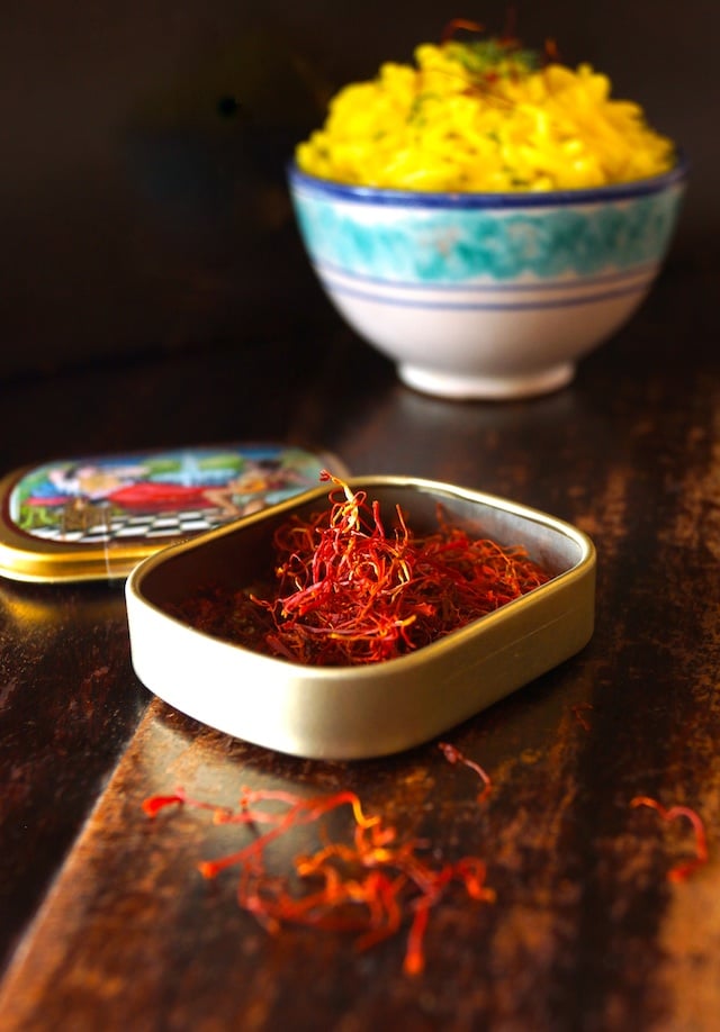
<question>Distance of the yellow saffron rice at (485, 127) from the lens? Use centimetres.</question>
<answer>From the viewpoint of this photo, the yellow saffron rice at (485, 127) is 61.1 centimetres away.</answer>
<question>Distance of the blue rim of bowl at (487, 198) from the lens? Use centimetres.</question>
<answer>From the viewpoint of this photo, the blue rim of bowl at (487, 198) is 60.6 centimetres away.</answer>
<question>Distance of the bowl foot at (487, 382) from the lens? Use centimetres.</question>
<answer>From the viewpoint of this photo, the bowl foot at (487, 382) is 66.0 centimetres away.</answer>
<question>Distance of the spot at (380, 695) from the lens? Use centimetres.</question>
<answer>From the viewpoint of this photo, the spot at (380, 695) is 44.0 centimetres away.</answer>
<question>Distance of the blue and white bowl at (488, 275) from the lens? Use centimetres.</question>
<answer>From the viewpoint of this photo, the blue and white bowl at (488, 275) is 62.3 centimetres away.</answer>
